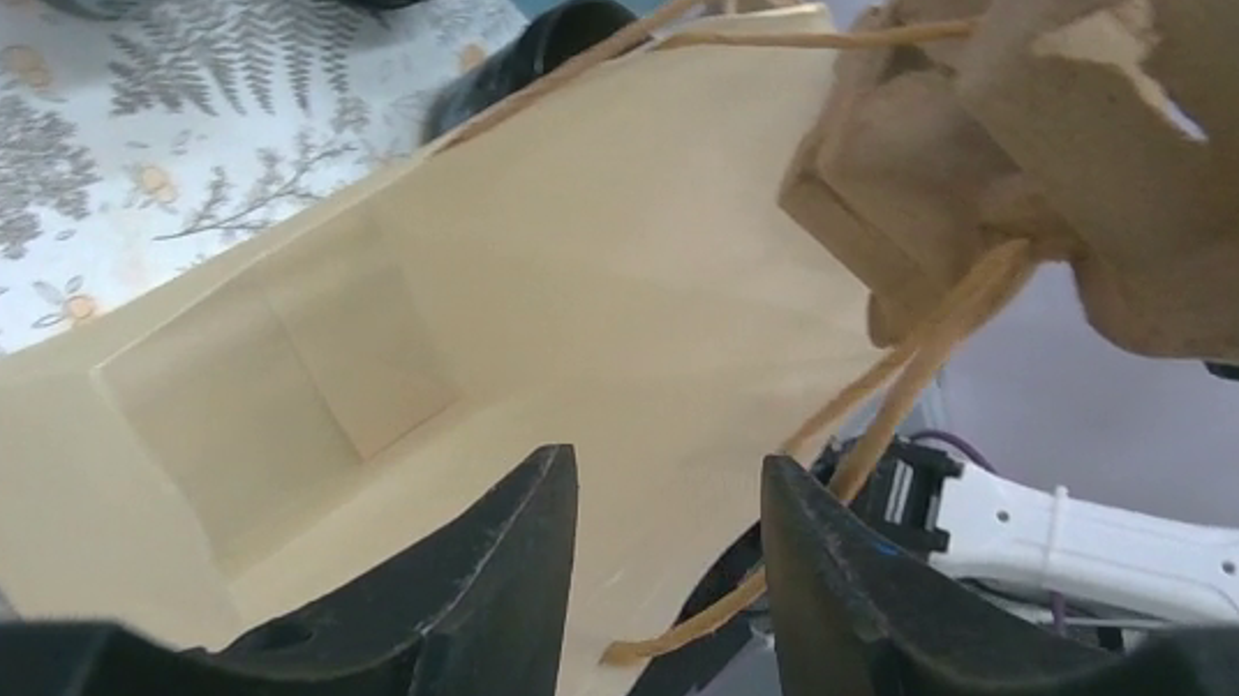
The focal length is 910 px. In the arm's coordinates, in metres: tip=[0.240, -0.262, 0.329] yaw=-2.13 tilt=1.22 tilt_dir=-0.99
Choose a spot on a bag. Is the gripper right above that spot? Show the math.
Bag: pixel (299, 454)
Where the gripper would land: (76, 474)
Error right in the picture ≈ 0.091 m
Error up in the picture ≈ 0.012 m
Picture right, in the arm's axes = (cos(yaw), sin(yaw)) = (cos(-2.13), sin(-2.13)) = (-0.531, -0.848)
Picture up, in the arm's axes = (-sin(yaw), cos(yaw)) = (0.848, -0.531)
Move = error right × picture right + error up × picture up = 0.091 × (-0.531, -0.848) + 0.012 × (0.848, -0.531) = (-0.038, -0.084) m
Goal = tip + move = (0.240, -0.262) + (-0.038, -0.084) = (0.202, -0.346) m
Length of the move = √((-0.038)² + (-0.084)²) = 0.092 m
Lined up (within 0.02 m)? 0.092 ≥ 0.02, so no
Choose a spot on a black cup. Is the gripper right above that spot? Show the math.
Black cup: pixel (581, 21)
Where the gripper would land: (76, 474)
Error right in the picture ≈ 0.147 m
Error up in the picture ≈ 0.204 m
Picture right, in the arm's axes = (cos(yaw), sin(yaw)) = (cos(-2.13), sin(-2.13)) = (-0.531, -0.848)
Picture up, in the arm's axes = (-sin(yaw), cos(yaw)) = (0.848, -0.531)
Move = error right × picture right + error up × picture up = 0.147 × (-0.531, -0.848) + 0.204 × (0.848, -0.531) = (0.095, -0.233) m
Goal = tip + move = (0.240, -0.262) + (0.095, -0.233) = (0.335, -0.495) m
Length of the move = √(0.095² + (-0.233)²) = 0.252 m
Lined up (within 0.02 m)? 0.252 ≥ 0.02, so no
